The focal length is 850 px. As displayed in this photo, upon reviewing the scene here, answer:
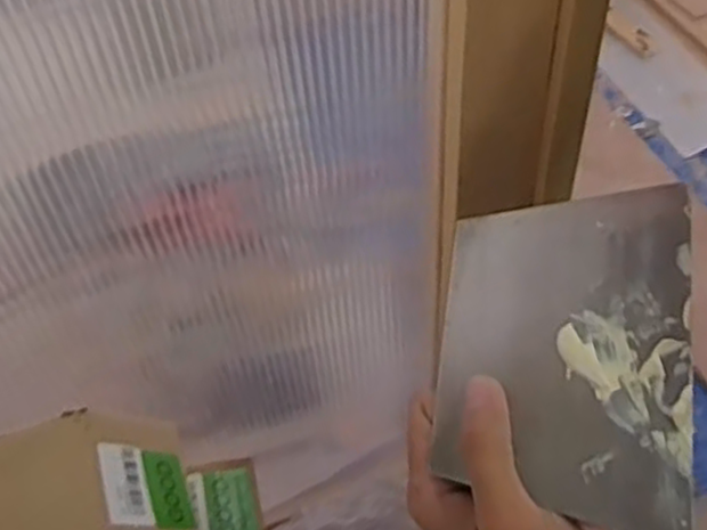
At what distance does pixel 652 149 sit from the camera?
2.311 m

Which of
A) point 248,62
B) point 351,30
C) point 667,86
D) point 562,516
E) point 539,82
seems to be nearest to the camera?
point 562,516

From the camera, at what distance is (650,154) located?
90.73 inches

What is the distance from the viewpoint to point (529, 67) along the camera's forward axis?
428 millimetres

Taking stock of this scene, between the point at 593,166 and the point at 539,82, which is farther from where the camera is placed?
the point at 593,166

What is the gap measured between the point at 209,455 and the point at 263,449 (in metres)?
0.055

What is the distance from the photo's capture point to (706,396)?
1814 millimetres

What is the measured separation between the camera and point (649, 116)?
2412mm

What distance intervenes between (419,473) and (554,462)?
0.056 metres

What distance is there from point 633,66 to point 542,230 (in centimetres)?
239.7

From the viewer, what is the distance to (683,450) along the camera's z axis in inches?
12.51

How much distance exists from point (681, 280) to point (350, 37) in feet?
6.387

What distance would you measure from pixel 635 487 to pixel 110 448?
31.0cm

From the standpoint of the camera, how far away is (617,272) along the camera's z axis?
0.354 metres

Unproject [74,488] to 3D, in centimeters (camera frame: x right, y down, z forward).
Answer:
(-15.3, 12.3, 47.9)

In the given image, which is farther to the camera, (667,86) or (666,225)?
(667,86)

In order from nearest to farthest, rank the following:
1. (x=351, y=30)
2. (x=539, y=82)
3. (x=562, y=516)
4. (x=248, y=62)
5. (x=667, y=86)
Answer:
(x=562, y=516) → (x=539, y=82) → (x=248, y=62) → (x=351, y=30) → (x=667, y=86)

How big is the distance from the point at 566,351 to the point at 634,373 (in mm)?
28

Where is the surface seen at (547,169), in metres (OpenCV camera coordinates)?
(0.112, -0.055, 0.483)

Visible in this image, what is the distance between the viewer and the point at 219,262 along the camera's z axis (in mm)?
1013

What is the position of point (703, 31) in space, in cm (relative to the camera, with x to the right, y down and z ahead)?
(110.2, -73.7, 262.2)

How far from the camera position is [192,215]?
1.025 meters

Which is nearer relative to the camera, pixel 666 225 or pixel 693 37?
pixel 666 225
